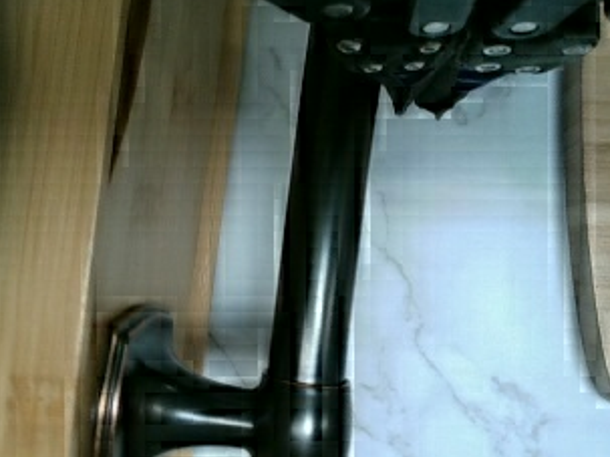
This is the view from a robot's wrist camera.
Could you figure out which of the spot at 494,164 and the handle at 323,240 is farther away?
spot at 494,164
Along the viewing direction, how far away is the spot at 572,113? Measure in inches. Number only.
9.1
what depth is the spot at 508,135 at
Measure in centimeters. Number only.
24.1
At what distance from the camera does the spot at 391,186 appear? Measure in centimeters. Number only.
24.5
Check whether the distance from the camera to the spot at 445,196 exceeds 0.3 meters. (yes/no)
No
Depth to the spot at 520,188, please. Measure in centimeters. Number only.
24.0
